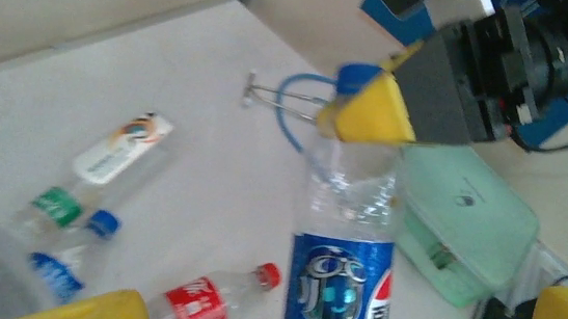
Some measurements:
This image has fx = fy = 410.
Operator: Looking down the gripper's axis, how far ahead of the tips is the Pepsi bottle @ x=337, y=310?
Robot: about 3.1 inches
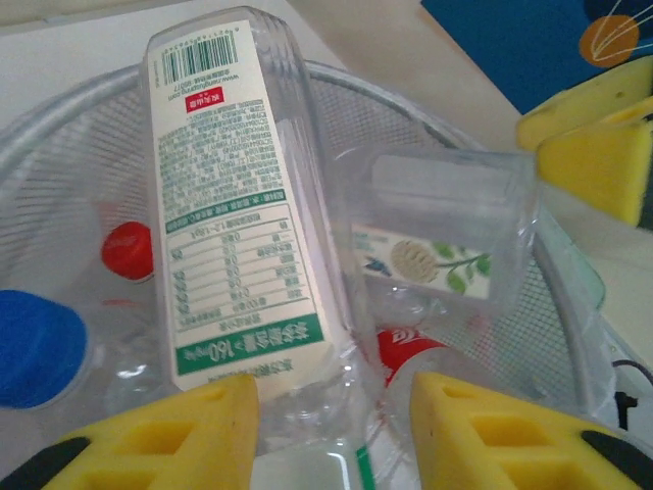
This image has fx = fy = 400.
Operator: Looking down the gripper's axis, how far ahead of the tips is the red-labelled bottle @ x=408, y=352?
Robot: about 4.2 inches
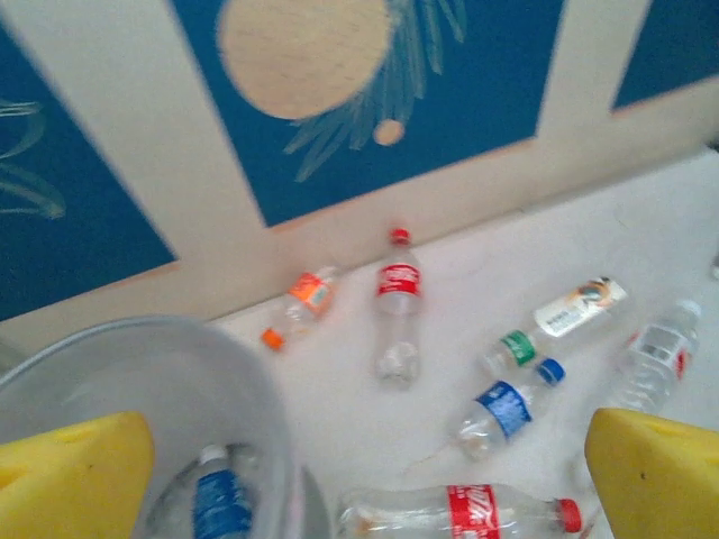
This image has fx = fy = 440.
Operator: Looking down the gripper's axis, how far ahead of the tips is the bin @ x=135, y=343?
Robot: about 8.9 inches
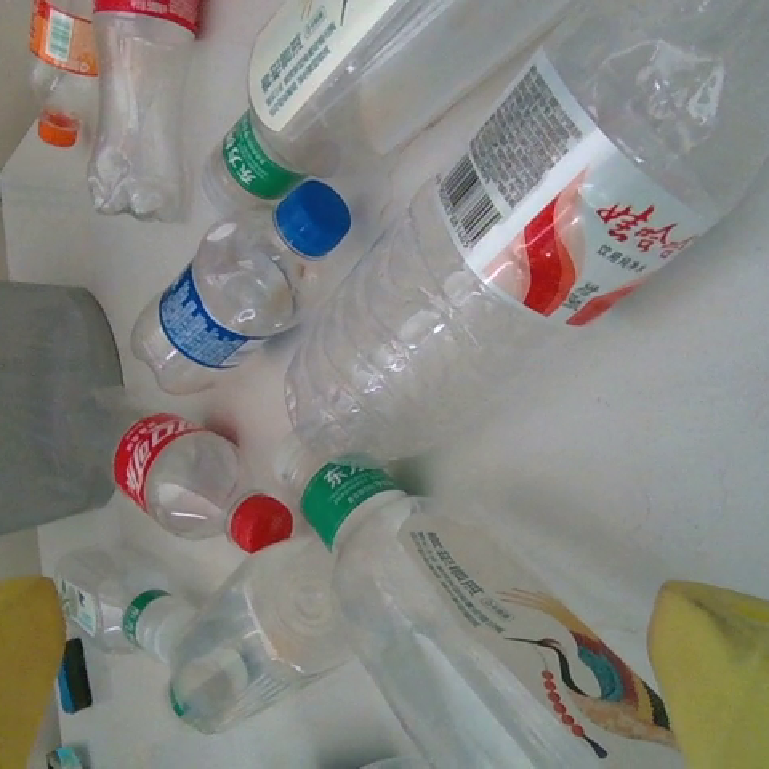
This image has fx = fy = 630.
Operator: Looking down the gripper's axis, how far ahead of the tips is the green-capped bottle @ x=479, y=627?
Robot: about 3.0 inches
